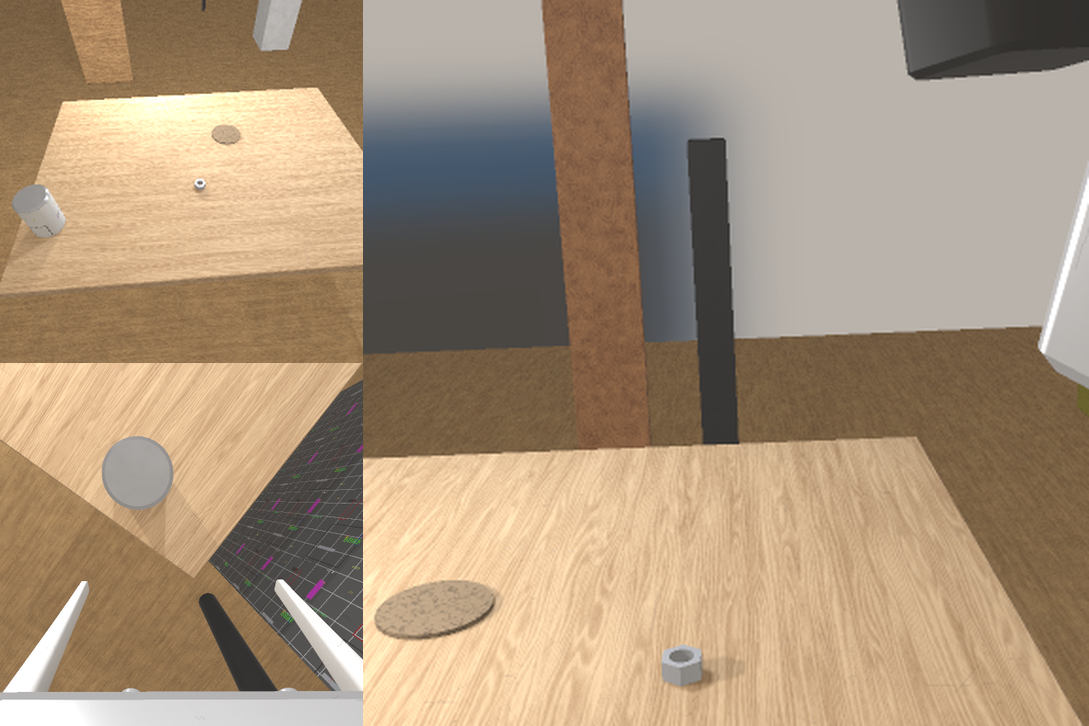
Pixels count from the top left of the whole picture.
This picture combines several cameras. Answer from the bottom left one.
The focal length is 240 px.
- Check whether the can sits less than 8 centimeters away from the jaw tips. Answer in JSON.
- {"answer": false}
